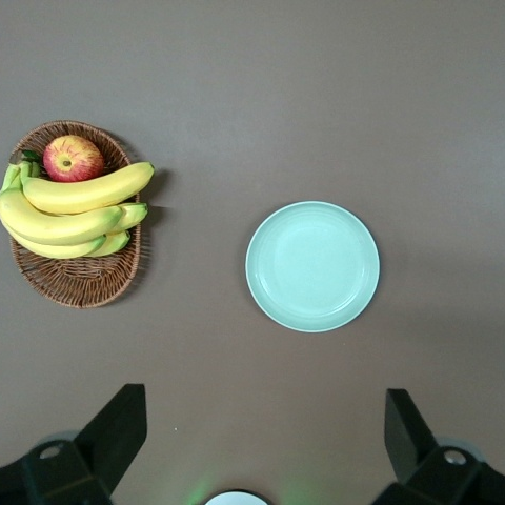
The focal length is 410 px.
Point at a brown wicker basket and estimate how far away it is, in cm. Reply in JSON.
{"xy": [80, 281], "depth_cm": 64.7}
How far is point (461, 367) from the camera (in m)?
0.645
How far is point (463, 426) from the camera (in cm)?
66.2
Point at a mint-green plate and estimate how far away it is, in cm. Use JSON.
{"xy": [312, 267], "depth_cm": 62.8}
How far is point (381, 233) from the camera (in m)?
0.617
